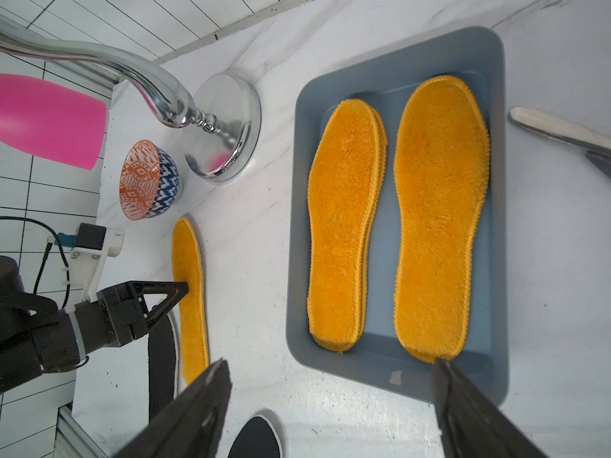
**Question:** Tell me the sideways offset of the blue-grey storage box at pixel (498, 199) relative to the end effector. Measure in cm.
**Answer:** Right: 12.6 centimetres

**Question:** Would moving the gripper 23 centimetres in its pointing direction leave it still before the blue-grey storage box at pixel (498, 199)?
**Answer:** No

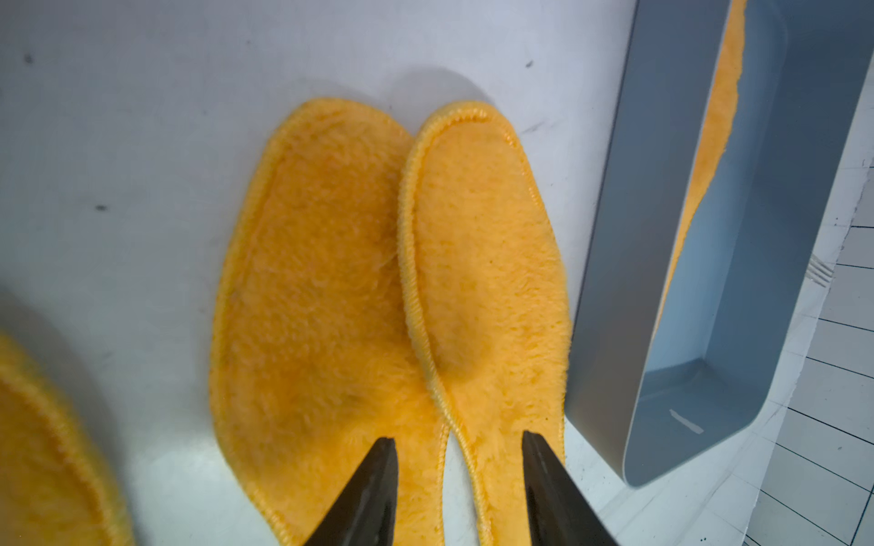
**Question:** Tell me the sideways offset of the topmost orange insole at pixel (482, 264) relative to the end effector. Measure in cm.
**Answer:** Right: 1.2 centimetres

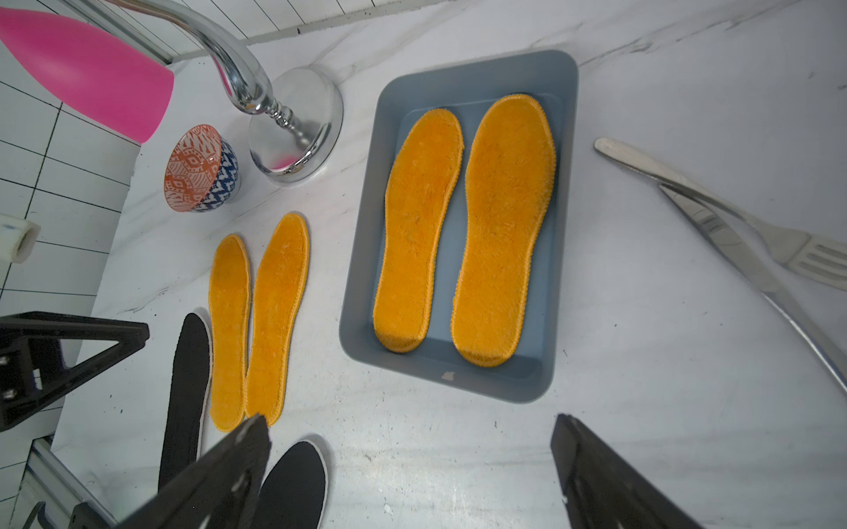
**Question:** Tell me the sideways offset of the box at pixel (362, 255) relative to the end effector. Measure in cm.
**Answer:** Left: 5.3 centimetres

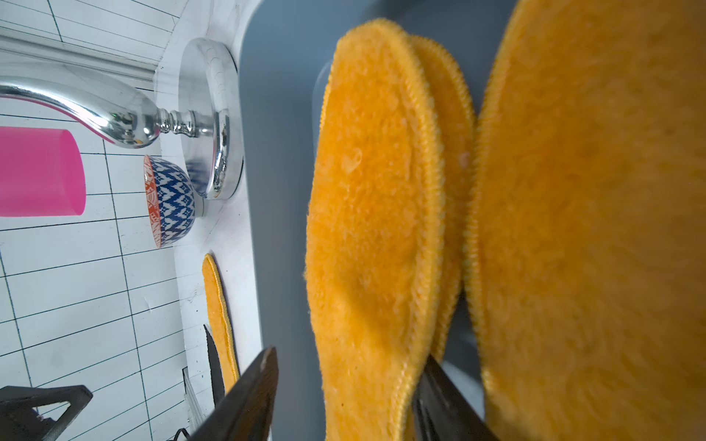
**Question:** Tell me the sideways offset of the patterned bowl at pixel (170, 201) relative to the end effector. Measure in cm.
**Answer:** Left: 21.5 centimetres

